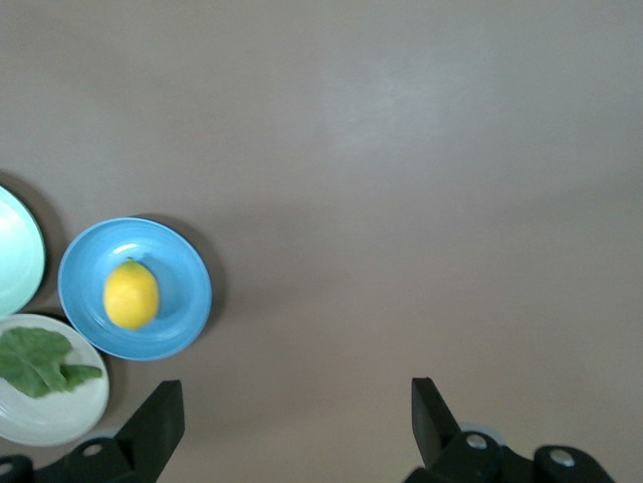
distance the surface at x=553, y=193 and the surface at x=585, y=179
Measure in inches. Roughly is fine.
Approx. 2 inches.
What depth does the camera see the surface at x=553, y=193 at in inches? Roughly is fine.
Approx. 21 inches.
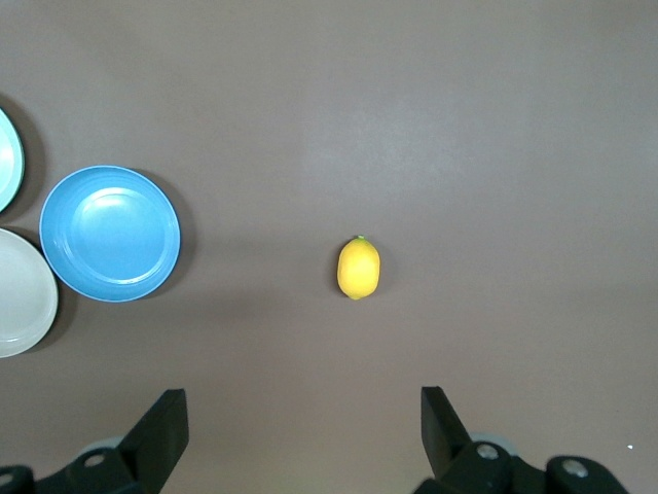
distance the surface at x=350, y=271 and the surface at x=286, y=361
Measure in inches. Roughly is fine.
Approx. 8 inches.
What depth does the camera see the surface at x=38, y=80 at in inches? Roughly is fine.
Approx. 22 inches.
